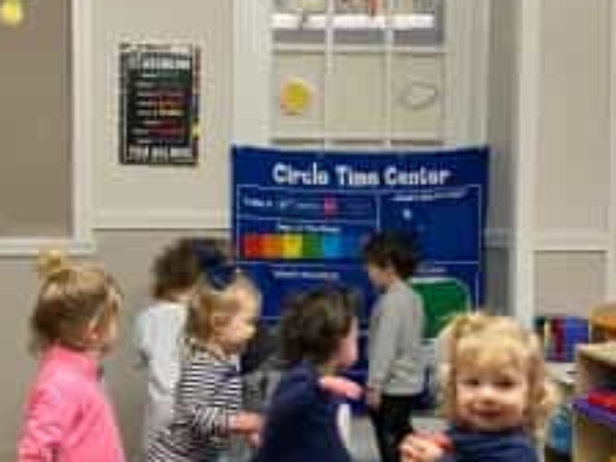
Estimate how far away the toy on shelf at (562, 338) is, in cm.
393.8
